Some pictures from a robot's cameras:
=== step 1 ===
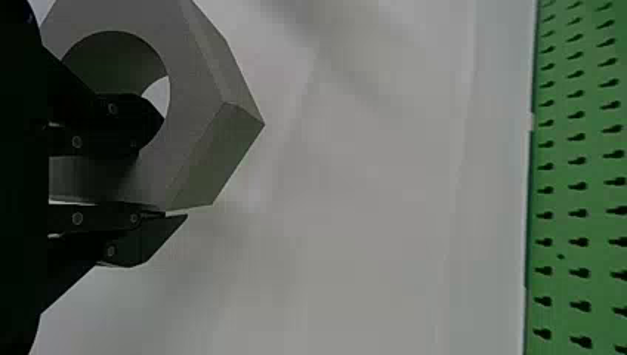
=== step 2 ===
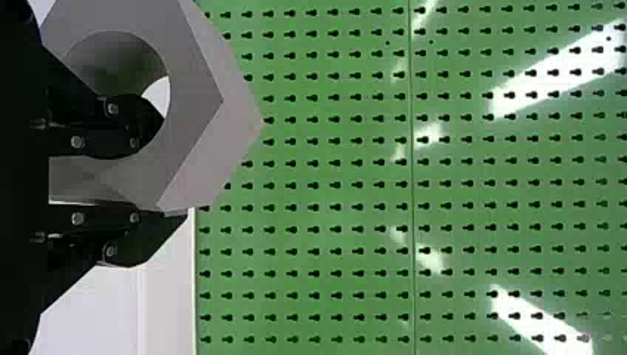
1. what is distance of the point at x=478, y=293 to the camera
approximately 699 millimeters
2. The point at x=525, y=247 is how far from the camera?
approximately 700 millimeters
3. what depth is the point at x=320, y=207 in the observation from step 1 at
approximately 360 millimeters
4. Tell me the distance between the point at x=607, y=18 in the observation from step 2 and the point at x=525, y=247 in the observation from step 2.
approximately 547 millimeters
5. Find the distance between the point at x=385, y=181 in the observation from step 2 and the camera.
approximately 713 millimeters
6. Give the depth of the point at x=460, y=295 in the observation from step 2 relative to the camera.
approximately 700 millimeters
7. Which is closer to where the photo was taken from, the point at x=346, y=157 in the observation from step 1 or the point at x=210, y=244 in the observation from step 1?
the point at x=210, y=244 in the observation from step 1
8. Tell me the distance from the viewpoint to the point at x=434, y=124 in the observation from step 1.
approximately 488 millimeters
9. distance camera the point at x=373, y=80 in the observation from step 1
approximately 437 millimeters
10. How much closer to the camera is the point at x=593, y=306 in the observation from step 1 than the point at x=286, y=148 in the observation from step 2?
262 millimeters
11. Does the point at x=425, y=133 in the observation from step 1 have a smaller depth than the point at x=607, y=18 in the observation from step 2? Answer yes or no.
yes
